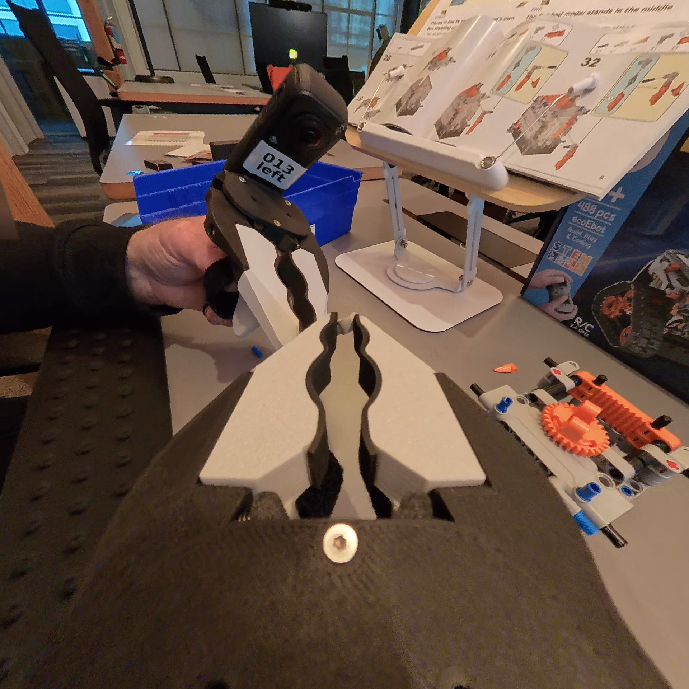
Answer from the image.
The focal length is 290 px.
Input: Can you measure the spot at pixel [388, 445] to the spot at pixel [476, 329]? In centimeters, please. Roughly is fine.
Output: A straight line from the spot at pixel [388, 445] to the spot at pixel [476, 329] would be 33 centimeters long.
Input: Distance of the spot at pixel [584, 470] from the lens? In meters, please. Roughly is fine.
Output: The distance from the camera to the spot at pixel [584, 470] is 0.14 meters.
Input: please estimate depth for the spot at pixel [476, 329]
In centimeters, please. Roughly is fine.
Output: The spot at pixel [476, 329] appears at a camera distance of 36 centimeters.
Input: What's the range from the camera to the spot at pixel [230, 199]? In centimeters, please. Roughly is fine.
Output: The spot at pixel [230, 199] lies at roughly 19 centimeters from the camera.
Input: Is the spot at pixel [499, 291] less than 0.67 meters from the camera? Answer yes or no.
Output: Yes.
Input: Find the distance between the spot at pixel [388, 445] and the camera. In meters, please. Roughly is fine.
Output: The range from the camera to the spot at pixel [388, 445] is 0.07 meters.
